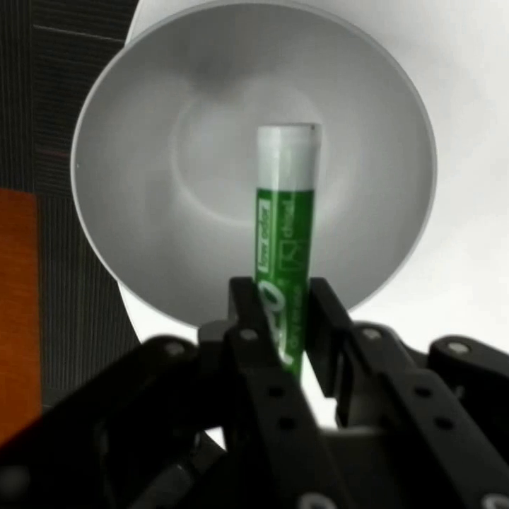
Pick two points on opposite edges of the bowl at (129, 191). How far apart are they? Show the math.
Actual size: about 18.0 cm
Edge pixels: (71, 179), (433, 136)
Size in the image = sqrt((433 - 71)^2 + (179 - 136)^2) = 365 px
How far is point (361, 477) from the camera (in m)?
0.085
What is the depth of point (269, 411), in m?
0.092
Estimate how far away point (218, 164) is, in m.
0.322
